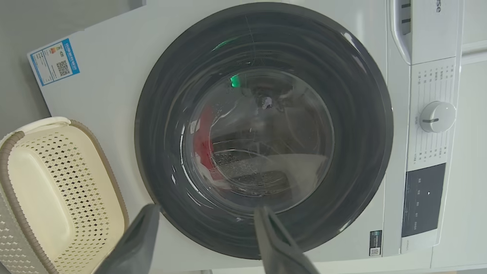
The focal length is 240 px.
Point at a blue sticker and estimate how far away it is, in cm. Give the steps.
Location: (54, 61)
Opposite edges: (48, 46), (60, 79)
Size in the image = sqrt((60 - 48)**2 + (79 - 46)**2) = 35 px
True size ~ 5.8 cm
Depth = focal length * true size / size in the image = 240 * 5.8 / 35 = 39.8 cm
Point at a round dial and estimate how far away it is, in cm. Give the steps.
Location: (438, 111)
Opposite edges: (420, 117), (455, 117)
Size in the image = 455 - 420 = 35 px
True size ~ 4.8 cm
Depth = focal length * true size / size in the image = 240 * 4.8 / 35 = 32.9 cm
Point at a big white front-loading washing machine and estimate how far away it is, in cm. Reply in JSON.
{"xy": [274, 106], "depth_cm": 43.2}
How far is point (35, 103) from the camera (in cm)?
46.8
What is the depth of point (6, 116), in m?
0.422
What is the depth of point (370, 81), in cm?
33.1
